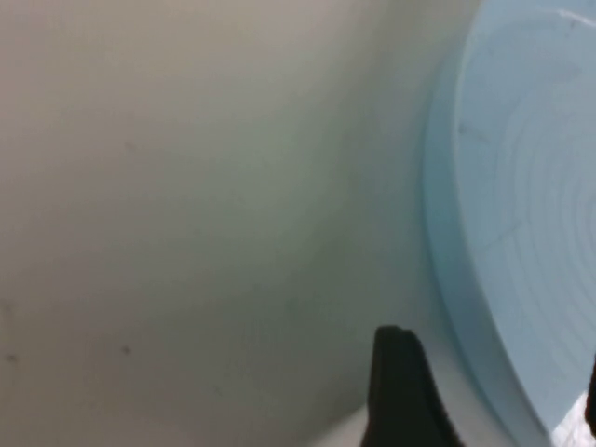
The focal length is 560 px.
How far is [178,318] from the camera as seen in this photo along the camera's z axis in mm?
118

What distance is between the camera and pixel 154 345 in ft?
0.375

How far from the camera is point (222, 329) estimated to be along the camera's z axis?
0.122 m

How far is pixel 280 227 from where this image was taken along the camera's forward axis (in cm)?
13.7

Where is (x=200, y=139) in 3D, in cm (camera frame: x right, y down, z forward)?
(-2.3, -2.1, 13.3)

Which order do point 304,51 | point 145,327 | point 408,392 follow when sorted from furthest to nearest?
point 304,51, point 145,327, point 408,392

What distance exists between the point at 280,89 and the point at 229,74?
0.014m

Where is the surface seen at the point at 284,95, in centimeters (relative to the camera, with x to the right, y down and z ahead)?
(-0.4, -3.5, 15.0)

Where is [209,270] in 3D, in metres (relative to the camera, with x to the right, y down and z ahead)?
(-0.020, 0.009, 0.125)

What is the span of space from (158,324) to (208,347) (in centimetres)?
1.2

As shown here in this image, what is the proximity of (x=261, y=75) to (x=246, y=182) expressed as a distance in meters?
0.031

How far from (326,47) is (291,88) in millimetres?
21

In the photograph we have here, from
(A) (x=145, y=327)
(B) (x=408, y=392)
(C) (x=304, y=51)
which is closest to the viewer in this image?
(B) (x=408, y=392)

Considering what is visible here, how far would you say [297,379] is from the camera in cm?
12.7

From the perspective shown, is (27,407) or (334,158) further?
(334,158)

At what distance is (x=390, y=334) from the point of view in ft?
0.346

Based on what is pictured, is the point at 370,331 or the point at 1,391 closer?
the point at 1,391

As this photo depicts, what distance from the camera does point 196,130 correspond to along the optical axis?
0.134 metres

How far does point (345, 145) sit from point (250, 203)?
35mm

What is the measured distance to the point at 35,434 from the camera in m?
0.101

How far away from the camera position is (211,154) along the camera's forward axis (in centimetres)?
13.4

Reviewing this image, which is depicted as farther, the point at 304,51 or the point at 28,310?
the point at 304,51

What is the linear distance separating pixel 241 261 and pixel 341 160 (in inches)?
1.67
